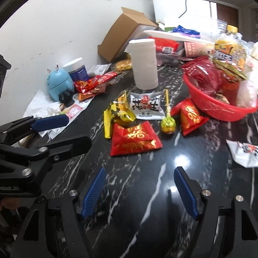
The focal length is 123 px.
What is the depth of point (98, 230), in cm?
11.7
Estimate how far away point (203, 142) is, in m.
0.182
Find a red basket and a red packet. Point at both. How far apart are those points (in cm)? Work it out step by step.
Red basket: at (218, 111), depth ≈ 17.6 cm
Red packet: at (134, 139), depth ≈ 17.7 cm
Gap in the image plane ≈ 15.0 cm
Depth gap = 17.7 - 17.6 = 0.1 cm
Distance = sqrt(gap in the image plane^2 + depth gap^2) = sqrt(15.0^2 + 0.1^2) = 15.0 cm
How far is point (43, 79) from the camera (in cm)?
27.6
